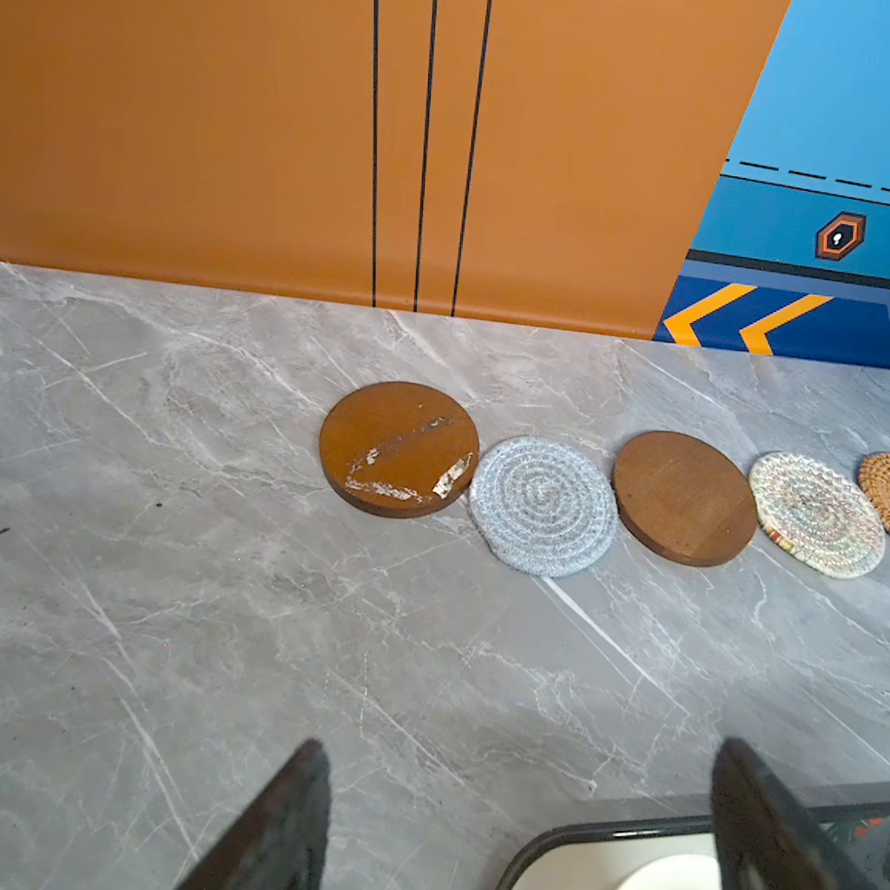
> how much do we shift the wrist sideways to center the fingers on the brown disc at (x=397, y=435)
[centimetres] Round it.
Roughly 8 cm to the left.
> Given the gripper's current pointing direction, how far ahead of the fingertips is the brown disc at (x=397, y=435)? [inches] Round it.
12 in or so.
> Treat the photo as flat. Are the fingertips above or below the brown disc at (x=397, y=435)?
The fingertips appear below the brown disc at (x=397, y=435) in the photo.
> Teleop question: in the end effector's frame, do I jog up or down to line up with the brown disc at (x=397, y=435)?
Move down.
